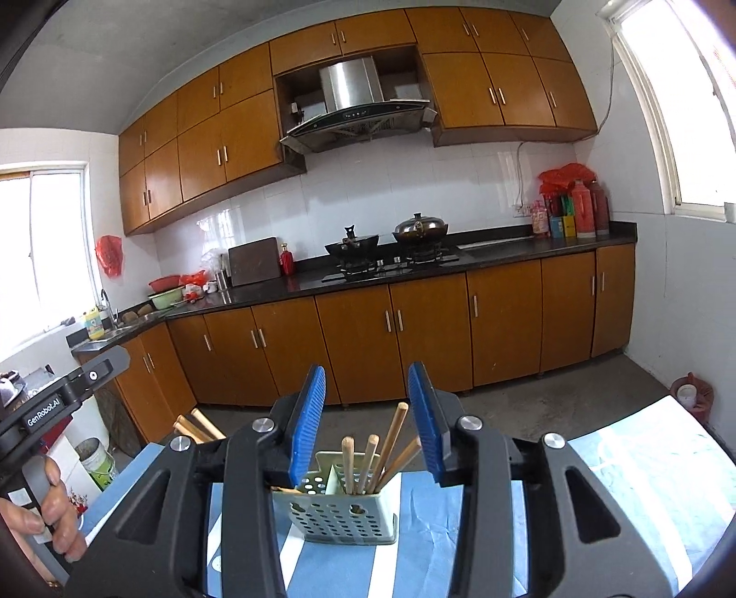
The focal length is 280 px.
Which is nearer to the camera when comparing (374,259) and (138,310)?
(374,259)

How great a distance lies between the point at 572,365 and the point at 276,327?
182.4 cm

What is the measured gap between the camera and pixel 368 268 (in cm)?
152.5

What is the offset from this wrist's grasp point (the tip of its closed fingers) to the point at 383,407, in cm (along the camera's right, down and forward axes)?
(9.1, 59.5, 144.2)

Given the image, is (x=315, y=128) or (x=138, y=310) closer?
(x=315, y=128)

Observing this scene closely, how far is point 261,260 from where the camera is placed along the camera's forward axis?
1.928 meters

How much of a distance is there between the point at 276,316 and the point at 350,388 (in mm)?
571

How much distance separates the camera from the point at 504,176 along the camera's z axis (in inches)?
64.93

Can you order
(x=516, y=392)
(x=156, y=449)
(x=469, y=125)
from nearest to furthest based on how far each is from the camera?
1. (x=156, y=449)
2. (x=469, y=125)
3. (x=516, y=392)

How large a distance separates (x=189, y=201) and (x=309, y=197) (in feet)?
2.835

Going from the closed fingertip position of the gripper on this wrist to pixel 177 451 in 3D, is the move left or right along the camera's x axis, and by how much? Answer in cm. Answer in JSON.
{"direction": "left", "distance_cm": 6.0}

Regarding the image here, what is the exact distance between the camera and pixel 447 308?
1.355 metres

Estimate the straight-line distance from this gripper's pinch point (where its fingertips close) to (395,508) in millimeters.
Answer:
340

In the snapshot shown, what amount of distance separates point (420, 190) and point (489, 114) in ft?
2.269

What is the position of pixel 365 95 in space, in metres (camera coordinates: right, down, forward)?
(-0.015, -1.177, 1.347)

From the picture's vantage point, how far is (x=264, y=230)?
1947 millimetres

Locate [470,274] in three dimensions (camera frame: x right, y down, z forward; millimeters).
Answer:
(492, -117, 1297)

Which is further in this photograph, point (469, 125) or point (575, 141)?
point (575, 141)

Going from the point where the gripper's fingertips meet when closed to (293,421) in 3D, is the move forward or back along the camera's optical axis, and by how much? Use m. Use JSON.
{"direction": "back", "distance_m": 0.044}

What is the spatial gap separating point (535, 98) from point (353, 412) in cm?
220.0

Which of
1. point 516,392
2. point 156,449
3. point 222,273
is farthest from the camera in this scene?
point 222,273

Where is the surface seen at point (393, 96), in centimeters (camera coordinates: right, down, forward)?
(17.3, -139.4, 159.3)

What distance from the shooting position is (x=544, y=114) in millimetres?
1181

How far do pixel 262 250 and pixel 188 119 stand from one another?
117.1cm

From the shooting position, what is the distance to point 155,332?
148.6 cm

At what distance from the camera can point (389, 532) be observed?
265mm

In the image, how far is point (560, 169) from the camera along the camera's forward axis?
1463 mm
